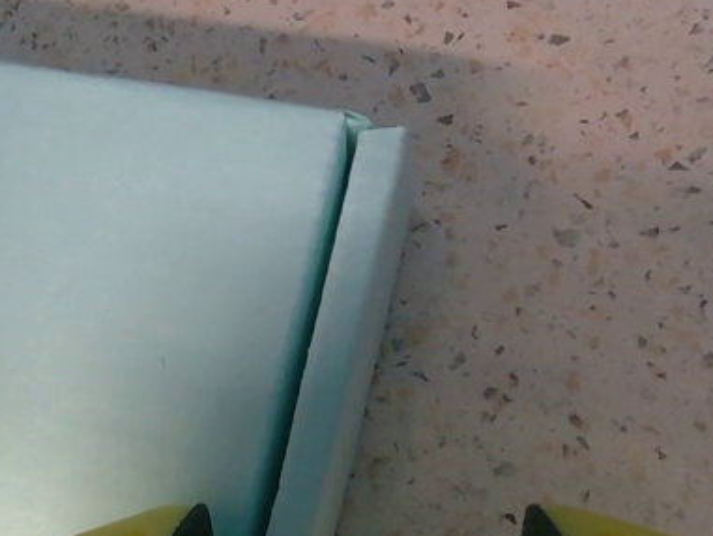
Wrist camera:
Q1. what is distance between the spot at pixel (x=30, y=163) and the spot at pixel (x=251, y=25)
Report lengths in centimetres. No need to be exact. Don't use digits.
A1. Six centimetres

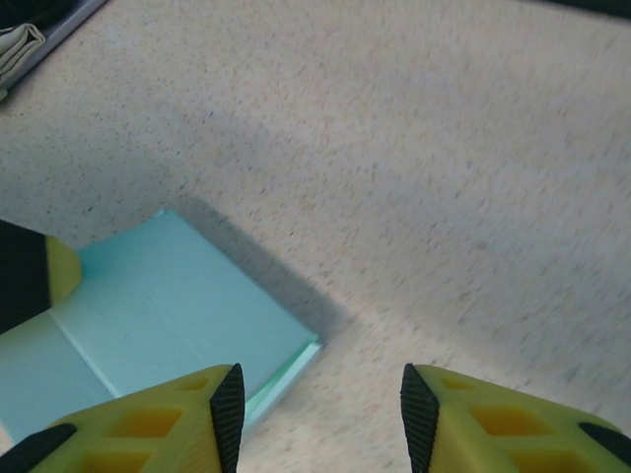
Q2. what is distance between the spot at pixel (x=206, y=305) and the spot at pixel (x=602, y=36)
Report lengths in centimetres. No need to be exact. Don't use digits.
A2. Forty-three centimetres

